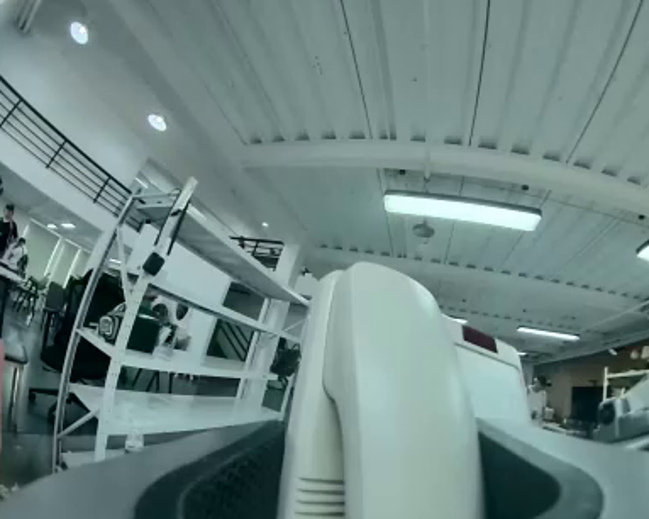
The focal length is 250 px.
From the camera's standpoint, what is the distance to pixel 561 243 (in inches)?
77.45

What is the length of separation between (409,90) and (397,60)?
21.2 centimetres

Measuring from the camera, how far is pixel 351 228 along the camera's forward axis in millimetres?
3223

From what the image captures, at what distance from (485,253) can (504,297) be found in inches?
59.35

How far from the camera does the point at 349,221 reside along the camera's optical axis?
308.4 centimetres

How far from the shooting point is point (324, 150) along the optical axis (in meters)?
2.005

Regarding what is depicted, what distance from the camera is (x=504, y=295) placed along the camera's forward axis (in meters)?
3.454

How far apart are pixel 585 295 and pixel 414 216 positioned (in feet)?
8.881

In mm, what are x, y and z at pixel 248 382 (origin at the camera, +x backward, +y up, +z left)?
(-2842, -1439, 952)

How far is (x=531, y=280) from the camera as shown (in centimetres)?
270.6

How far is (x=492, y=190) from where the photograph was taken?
1.842 metres

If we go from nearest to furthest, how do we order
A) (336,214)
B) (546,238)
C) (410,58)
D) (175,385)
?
(410,58), (546,238), (336,214), (175,385)

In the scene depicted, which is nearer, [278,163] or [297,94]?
[297,94]

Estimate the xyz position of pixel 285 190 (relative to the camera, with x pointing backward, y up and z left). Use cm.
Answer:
(-291.4, 77.8, 44.8)

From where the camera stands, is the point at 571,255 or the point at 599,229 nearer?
the point at 599,229

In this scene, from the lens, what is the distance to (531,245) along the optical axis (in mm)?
2205

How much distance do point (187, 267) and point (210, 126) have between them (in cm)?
429.1

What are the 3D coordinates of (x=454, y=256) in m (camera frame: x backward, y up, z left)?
(-3.006, 0.061, -1.664)

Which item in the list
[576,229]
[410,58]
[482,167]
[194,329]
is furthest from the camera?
[194,329]

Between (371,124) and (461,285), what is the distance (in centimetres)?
296.8

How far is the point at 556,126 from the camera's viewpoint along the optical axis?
1.147 metres

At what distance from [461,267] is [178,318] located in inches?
210.60

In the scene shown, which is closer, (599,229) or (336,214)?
(599,229)
